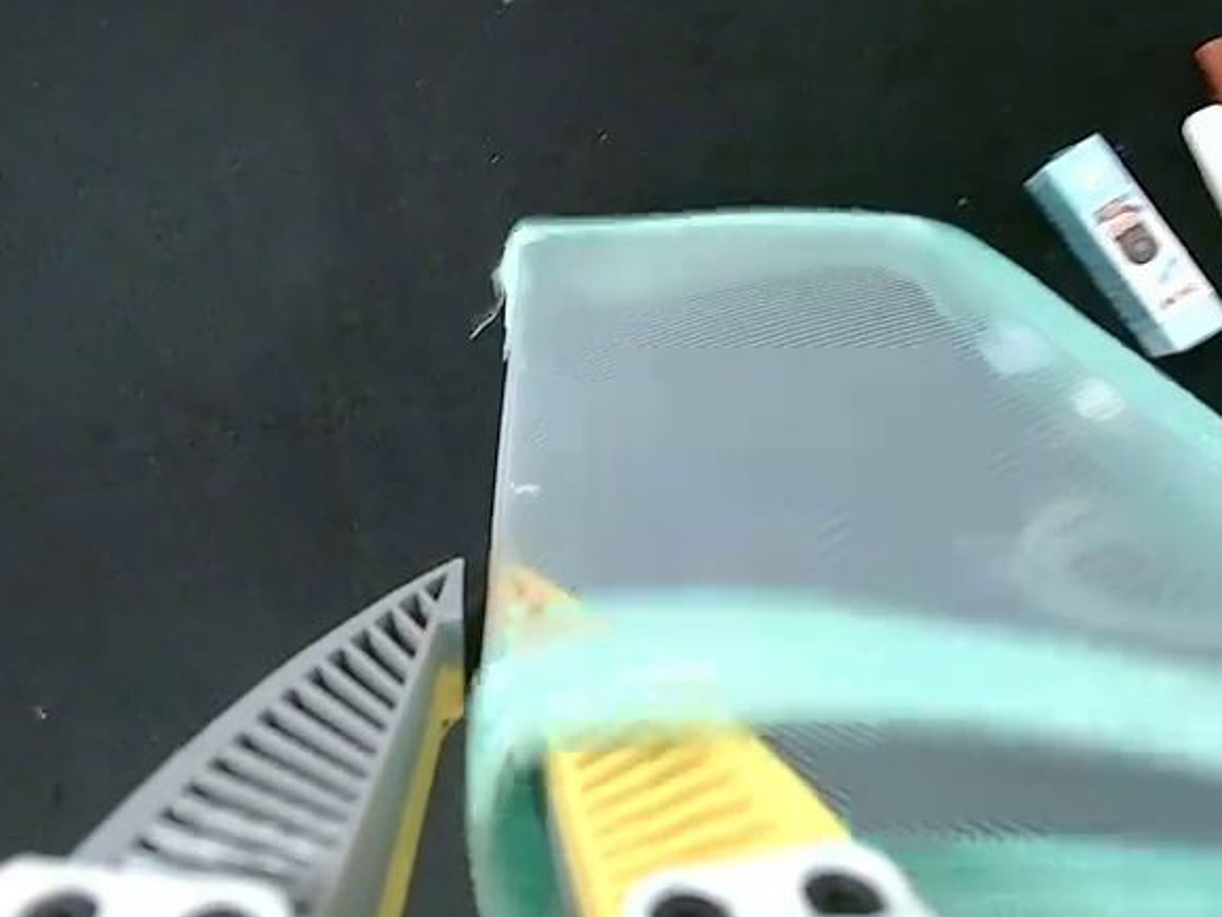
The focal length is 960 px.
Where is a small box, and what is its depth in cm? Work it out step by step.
Position in the image: (1088, 194)
Edges: (1058, 154), (1197, 342)
Apparent size = sqrt((1197 - 1058)**2 + (342 - 154)**2) = 234 px
Real size ~ 6.0 cm
Distance = focal length * real size / apparent size = 960 * 6.0 / 234 = 24.6 cm
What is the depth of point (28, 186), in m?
0.31
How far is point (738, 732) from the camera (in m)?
0.10
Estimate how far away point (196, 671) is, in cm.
30.5
